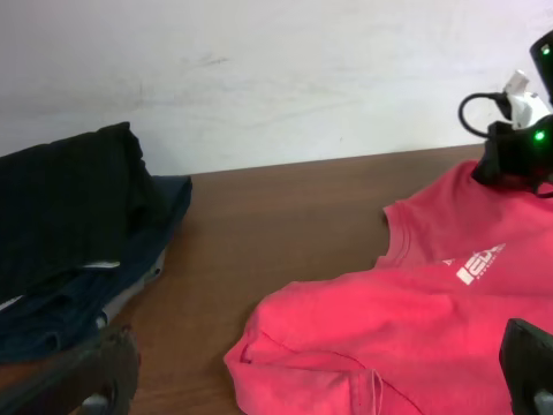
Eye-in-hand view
the white logo seen at (480, 259) distance from fingertips: 33.3 centimeters
